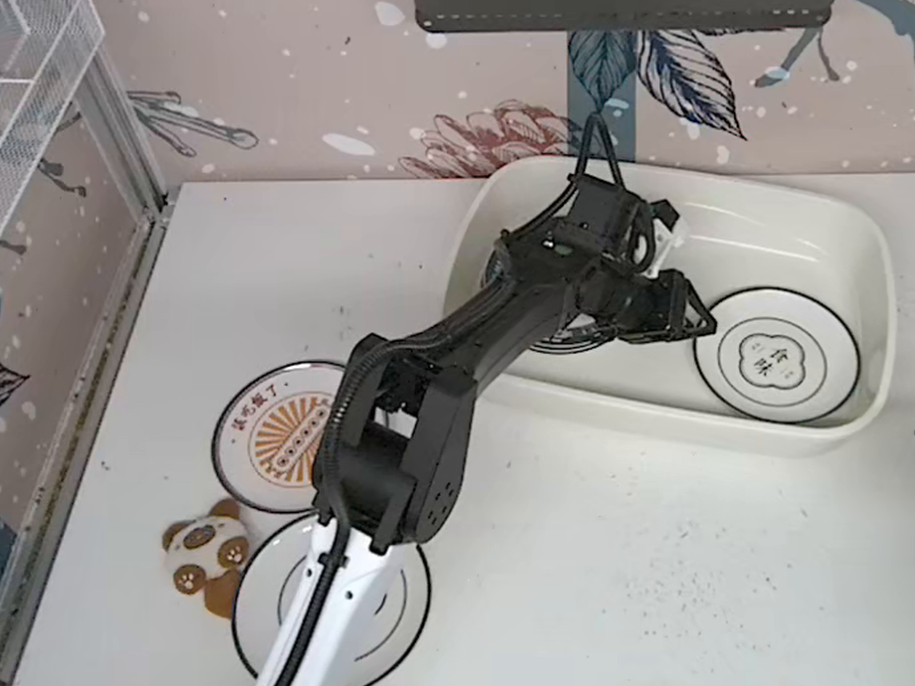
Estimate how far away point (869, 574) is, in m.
0.909
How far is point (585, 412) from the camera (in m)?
0.935
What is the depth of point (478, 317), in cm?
73.7
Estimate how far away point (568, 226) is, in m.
0.902
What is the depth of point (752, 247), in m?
1.158
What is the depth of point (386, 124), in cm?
120.3
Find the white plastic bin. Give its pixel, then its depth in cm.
(730, 222), 114.8 cm
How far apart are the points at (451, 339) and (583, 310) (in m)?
0.202
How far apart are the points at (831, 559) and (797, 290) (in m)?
0.321
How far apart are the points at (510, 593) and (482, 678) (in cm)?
8.3
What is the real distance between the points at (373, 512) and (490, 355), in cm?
13.8
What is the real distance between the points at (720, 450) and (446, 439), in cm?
41.8
